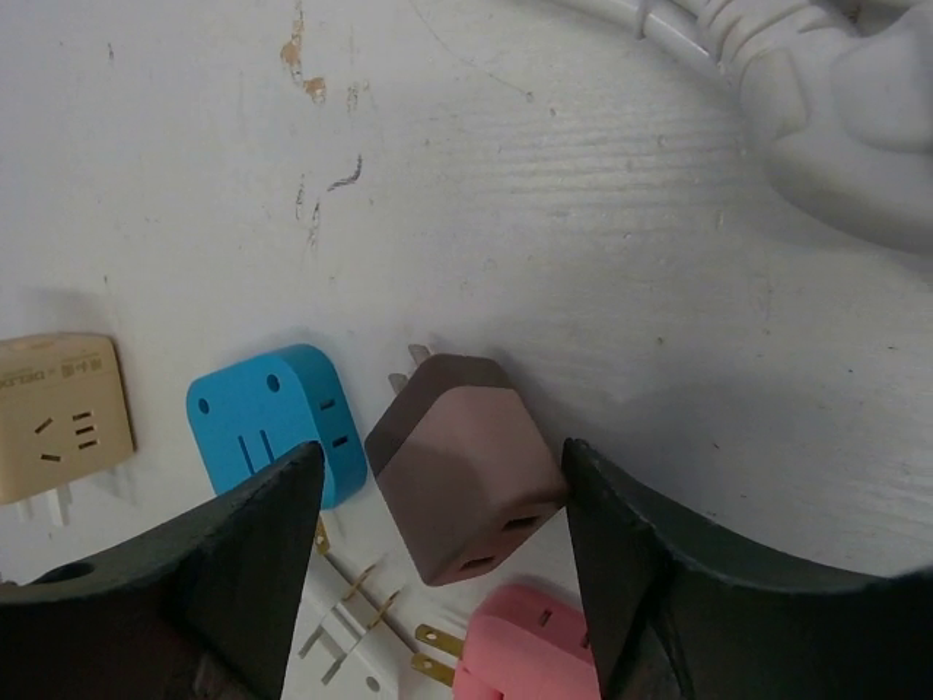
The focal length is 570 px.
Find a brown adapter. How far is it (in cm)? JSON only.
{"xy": [464, 481], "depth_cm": 12.8}
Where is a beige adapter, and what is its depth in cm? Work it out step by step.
Pixel: (59, 416)
Edge pixels: (67, 333), (67, 481)
Span in the image = 481 - 333 = 148 px
Actual span ≈ 6.2 cm
Depth = focal length · actual span / span in the image = 570 · 6.2 / 148 = 23.9 cm
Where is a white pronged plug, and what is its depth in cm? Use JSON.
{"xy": [352, 627], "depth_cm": 19.2}
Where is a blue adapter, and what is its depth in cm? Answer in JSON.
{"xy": [270, 423], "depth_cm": 18.6}
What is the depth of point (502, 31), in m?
0.137
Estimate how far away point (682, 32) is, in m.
0.105
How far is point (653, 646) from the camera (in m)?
0.079
